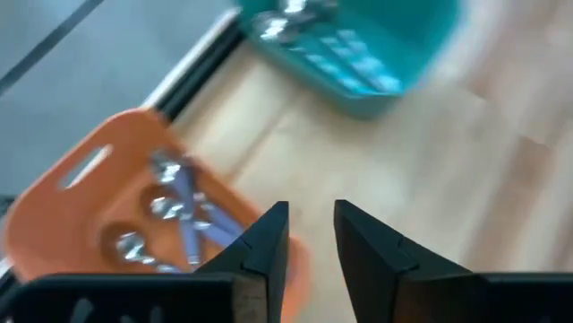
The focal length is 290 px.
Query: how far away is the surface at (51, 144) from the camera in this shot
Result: roughly 102.5 centimetres
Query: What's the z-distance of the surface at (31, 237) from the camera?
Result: roughly 21.2 centimetres
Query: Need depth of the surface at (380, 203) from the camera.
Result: roughly 28.7 centimetres
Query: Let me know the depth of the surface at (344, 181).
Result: roughly 29.5 centimetres
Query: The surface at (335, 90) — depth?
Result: roughly 28.4 centimetres
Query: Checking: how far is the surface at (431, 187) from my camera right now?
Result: roughly 29.1 centimetres
